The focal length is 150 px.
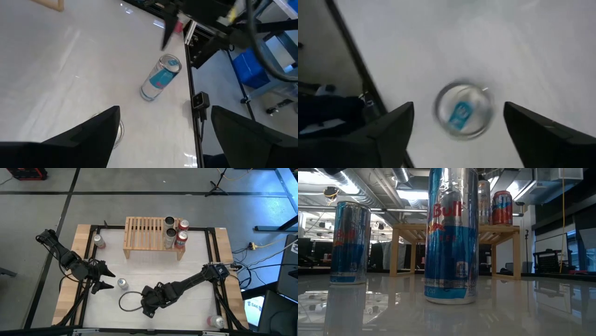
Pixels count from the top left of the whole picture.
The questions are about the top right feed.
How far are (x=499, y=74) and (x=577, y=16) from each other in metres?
0.145

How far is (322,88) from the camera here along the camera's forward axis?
1245mm

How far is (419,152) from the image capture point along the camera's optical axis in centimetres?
29.0

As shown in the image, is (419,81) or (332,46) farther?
(332,46)

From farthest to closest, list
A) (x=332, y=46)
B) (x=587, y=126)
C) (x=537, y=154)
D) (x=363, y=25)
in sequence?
1. (x=332, y=46)
2. (x=363, y=25)
3. (x=587, y=126)
4. (x=537, y=154)

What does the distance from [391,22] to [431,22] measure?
0.080 meters

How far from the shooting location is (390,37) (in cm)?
28.8

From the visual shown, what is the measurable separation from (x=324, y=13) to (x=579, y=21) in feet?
5.393

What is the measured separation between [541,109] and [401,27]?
28.3cm

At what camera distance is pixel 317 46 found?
1.266 meters

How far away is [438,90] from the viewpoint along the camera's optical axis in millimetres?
276

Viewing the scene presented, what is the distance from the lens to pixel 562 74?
23.8cm

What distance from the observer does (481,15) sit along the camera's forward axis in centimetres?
25.5

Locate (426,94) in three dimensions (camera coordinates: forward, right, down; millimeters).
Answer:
(281, -37, 18)

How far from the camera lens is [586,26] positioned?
9.01 inches

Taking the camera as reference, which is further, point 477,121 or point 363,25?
point 363,25

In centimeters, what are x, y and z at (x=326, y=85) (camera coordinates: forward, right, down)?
(125.7, -99.9, 1.3)
